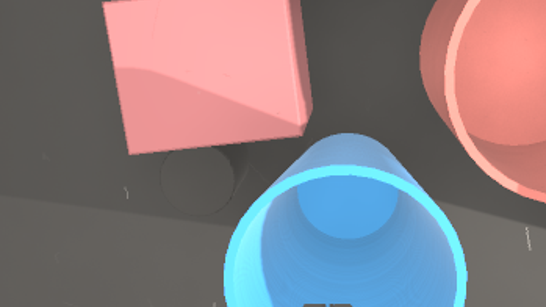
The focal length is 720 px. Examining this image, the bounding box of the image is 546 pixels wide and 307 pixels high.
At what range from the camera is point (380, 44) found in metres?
0.314

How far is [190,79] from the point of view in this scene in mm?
255

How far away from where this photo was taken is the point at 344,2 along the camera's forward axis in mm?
312

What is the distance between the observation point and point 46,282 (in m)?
0.355

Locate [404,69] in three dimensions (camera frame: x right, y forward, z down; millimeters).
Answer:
(58, 315, -37)

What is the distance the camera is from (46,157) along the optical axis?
34.2cm

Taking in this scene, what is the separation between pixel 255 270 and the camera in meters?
0.248

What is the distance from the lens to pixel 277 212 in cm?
28.4

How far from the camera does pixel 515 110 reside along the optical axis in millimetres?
309
